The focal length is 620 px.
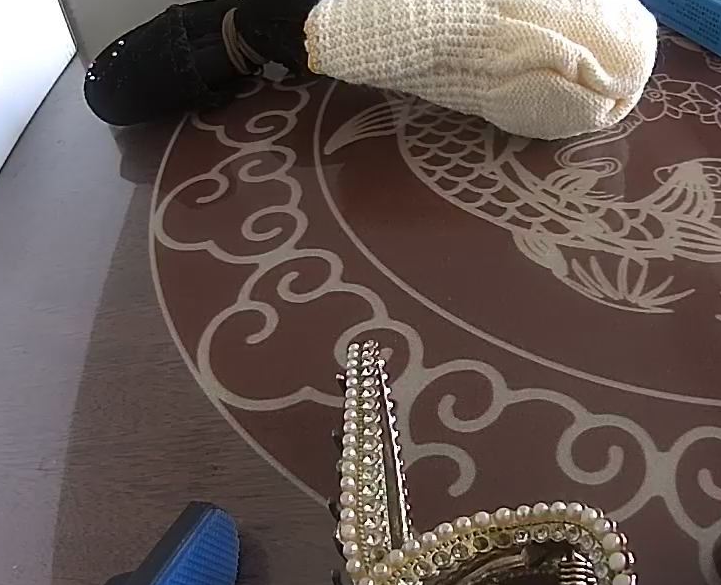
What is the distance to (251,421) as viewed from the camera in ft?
0.442

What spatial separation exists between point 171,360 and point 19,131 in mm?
171

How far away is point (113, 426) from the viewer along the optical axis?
0.460 feet

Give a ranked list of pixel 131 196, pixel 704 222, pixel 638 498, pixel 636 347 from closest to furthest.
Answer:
pixel 638 498 < pixel 636 347 < pixel 704 222 < pixel 131 196

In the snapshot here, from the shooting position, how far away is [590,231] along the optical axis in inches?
6.05

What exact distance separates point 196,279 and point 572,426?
10.5 centimetres

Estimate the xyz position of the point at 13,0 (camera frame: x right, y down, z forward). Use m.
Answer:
(-0.167, -0.134, 0.230)

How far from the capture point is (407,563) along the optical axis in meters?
0.084

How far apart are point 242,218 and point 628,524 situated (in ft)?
0.429

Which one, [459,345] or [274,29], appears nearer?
[459,345]

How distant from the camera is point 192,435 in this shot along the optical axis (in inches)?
5.32

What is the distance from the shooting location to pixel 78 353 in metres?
0.157

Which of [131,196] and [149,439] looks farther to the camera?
[131,196]

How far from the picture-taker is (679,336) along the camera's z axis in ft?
0.423

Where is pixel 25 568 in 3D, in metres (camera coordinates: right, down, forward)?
(-0.083, 0.061, 0.120)

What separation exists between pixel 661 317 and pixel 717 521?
0.169ft

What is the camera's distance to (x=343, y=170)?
0.604 feet

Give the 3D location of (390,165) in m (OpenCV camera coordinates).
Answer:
(0.008, -0.038, 0.183)

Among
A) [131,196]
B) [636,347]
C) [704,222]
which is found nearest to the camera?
[636,347]

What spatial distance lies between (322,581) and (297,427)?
35mm

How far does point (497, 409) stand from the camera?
0.126 metres
